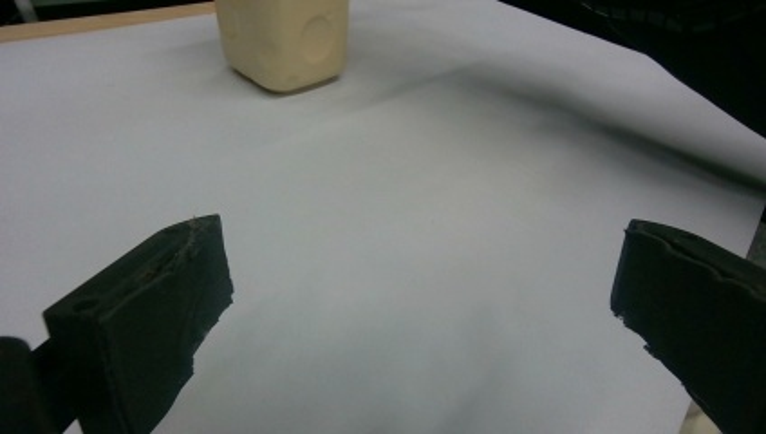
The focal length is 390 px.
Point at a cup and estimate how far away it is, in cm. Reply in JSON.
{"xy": [284, 42], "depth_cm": 28.0}
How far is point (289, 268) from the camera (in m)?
0.194
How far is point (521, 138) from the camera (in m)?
0.310
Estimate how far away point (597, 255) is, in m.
0.226
